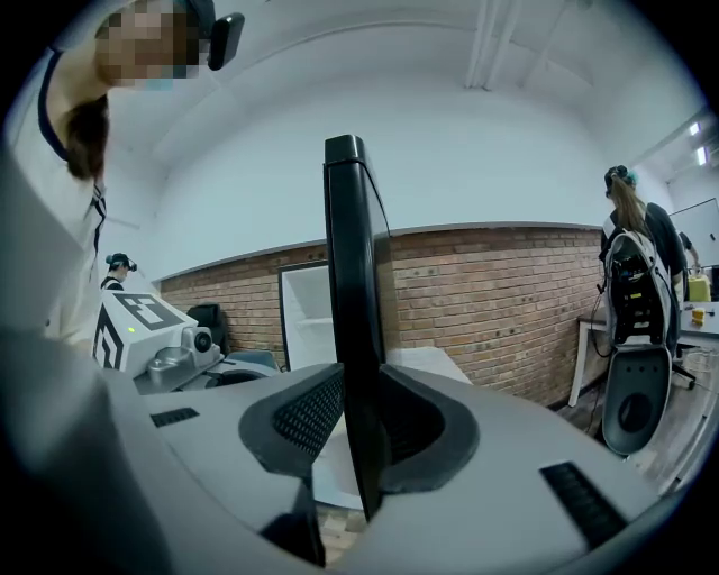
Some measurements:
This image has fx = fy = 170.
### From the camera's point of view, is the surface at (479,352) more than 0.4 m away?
yes

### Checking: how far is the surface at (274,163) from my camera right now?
about 1.041 m

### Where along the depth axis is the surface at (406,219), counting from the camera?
about 0.868 m

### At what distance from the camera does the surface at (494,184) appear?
about 0.788 m

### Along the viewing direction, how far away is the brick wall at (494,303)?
about 0.867 m

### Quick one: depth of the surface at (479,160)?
about 0.808 m

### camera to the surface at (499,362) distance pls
about 0.829 m

